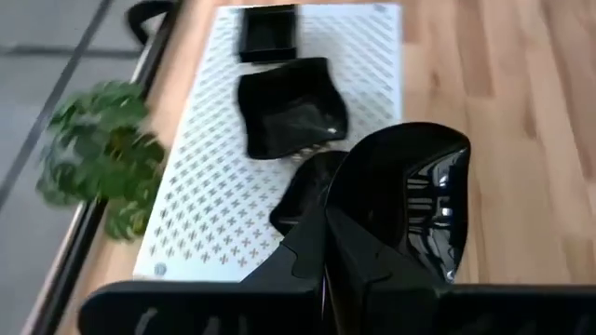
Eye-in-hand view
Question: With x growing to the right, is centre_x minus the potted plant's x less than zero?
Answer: no

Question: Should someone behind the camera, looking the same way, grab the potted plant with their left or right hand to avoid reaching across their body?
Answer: left

